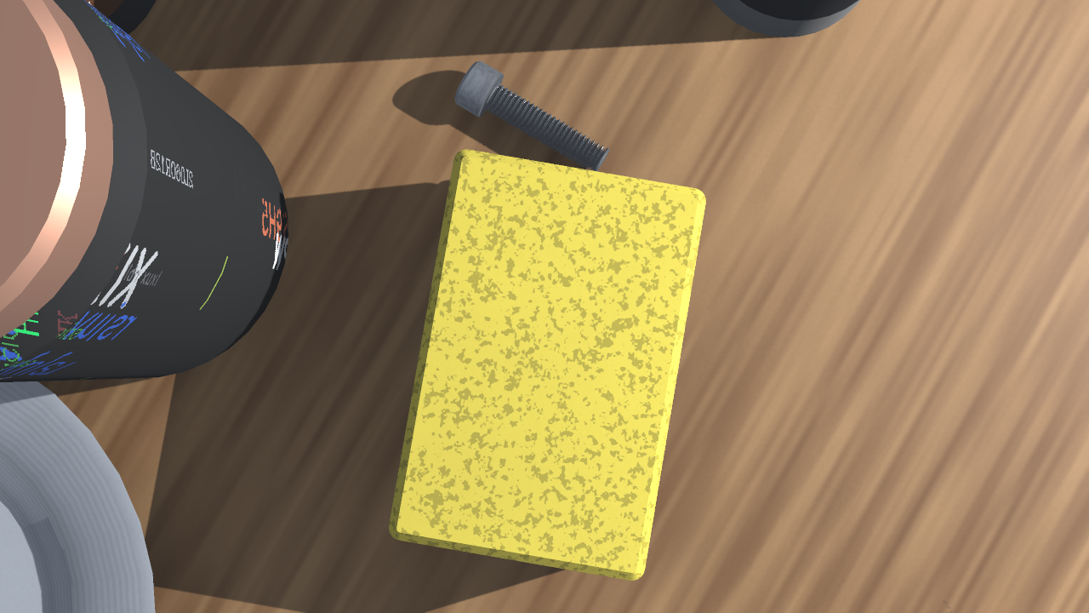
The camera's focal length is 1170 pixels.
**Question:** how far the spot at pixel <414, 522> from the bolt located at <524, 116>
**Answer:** Around 4.1 inches, point to point.

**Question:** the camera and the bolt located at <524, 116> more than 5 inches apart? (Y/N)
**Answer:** Y

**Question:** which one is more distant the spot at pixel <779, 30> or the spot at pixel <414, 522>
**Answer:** The spot at pixel <779, 30>.

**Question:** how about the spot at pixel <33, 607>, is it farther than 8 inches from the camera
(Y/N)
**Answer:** Y

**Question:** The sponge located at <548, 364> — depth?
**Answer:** It's 10.1 inches away.

